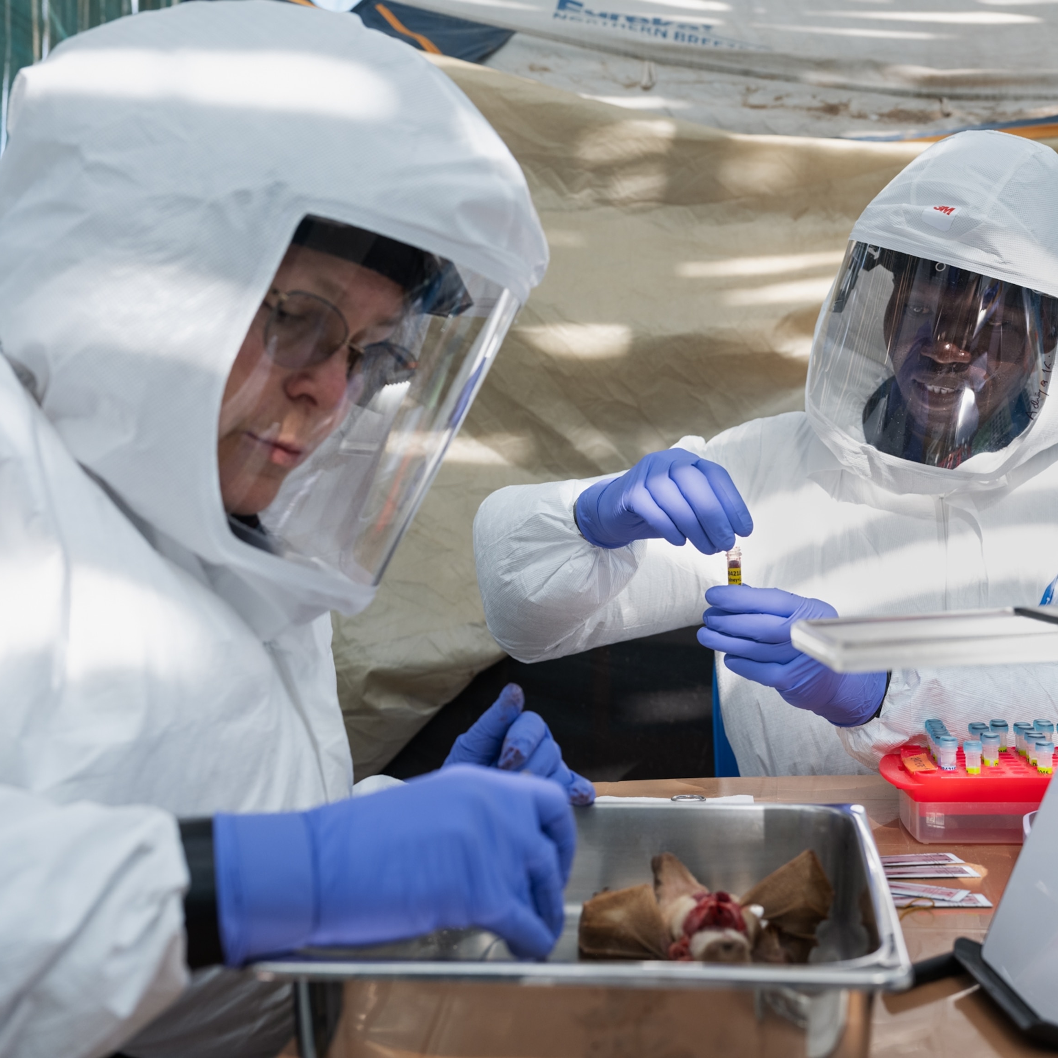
Checking: how far is the blue nitrile glove at x=400, y=866 from my camera right now? Report lengths in millimetres. Reply in plain English. The distance from the camera to the blue nitrile glove at x=400, y=866 comes out to 641 mm.
What's the depth to the hooded face shield at x=351, y=395? Report lengths in millimetres. Reply in plain English. From the lens, the hooded face shield at x=351, y=395 is about 835 mm away.
When you look at this picture and think about how far things are from the camera, which would you say is nearer, the bat specimen at x=710, y=917 or the stainless steel tray at x=715, y=863? Reply in plain English. Of the two, the bat specimen at x=710, y=917 and the stainless steel tray at x=715, y=863, the one nearest the camera is the bat specimen.
